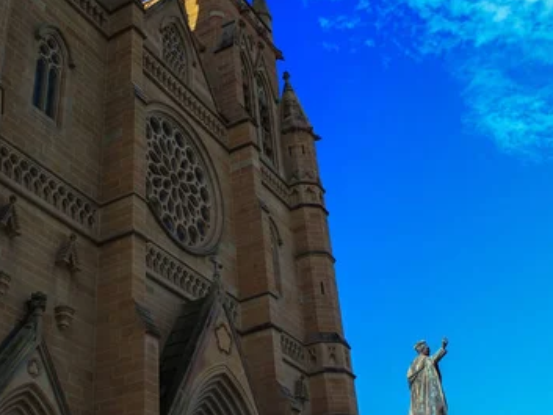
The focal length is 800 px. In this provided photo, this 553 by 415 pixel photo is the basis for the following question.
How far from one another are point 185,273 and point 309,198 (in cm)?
1011

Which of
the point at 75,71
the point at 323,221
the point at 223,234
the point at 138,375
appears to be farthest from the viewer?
the point at 323,221

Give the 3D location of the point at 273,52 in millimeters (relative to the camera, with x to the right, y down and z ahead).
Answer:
(-136, -6629, 34047)

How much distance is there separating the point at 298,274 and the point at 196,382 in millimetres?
10389

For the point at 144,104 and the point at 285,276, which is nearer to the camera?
the point at 144,104

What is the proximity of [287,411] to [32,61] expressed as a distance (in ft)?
36.0

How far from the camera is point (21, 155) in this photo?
16057 mm

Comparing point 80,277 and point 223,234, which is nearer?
point 80,277

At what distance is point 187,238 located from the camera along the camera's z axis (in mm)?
21781

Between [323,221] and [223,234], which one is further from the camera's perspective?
[323,221]

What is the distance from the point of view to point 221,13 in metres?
30.2

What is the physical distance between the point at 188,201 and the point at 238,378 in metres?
5.53

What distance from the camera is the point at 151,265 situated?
62.2 feet

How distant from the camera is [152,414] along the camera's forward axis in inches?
618

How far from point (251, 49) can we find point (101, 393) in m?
18.9

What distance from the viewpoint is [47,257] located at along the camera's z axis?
1594 centimetres

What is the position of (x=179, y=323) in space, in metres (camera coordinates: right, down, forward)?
(-2.34, 2.79, 19.29)

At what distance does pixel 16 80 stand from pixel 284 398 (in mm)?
10729

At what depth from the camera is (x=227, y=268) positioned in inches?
916

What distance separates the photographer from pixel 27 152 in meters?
16.3

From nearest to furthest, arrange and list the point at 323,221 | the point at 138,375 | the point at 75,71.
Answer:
the point at 138,375
the point at 75,71
the point at 323,221

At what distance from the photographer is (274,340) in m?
22.5

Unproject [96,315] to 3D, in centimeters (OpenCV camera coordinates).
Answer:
(-384, 231, 1694)
